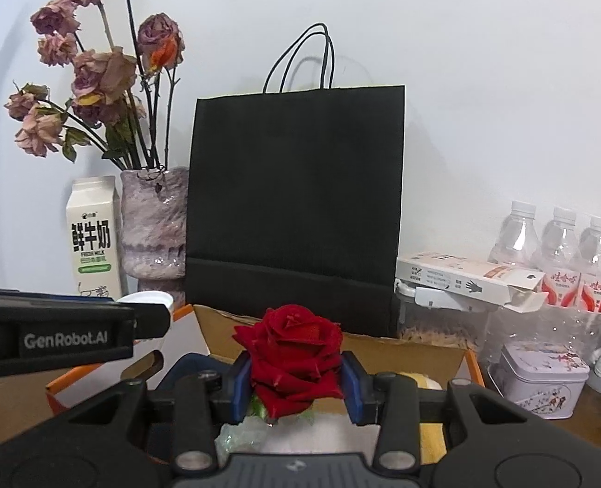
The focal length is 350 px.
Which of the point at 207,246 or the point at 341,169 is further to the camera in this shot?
the point at 207,246

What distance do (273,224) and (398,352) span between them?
0.190 m

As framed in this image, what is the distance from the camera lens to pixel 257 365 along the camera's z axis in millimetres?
121

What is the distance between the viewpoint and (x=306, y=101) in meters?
0.345

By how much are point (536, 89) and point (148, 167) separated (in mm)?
520

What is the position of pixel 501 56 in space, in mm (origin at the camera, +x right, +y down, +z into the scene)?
(267, -258, 355)

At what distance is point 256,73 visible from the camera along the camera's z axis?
0.468m

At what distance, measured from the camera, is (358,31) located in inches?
16.24

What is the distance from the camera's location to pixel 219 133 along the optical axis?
0.384m

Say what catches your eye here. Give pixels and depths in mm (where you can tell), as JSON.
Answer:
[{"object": "tin", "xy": [540, 380], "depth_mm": 273}, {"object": "cap", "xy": [146, 301]}, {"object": "flat box", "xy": [468, 280], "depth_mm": 301}]

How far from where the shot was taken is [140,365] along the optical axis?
1.004 ft

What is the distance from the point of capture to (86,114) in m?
0.337

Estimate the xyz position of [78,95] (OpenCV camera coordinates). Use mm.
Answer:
(-255, -181, 315)

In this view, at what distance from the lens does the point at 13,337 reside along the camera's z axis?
0.067m

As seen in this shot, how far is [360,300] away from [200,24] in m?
0.505

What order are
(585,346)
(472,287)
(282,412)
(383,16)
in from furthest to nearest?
(383,16), (585,346), (472,287), (282,412)

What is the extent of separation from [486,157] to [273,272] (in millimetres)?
306

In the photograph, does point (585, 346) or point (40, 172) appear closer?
point (585, 346)
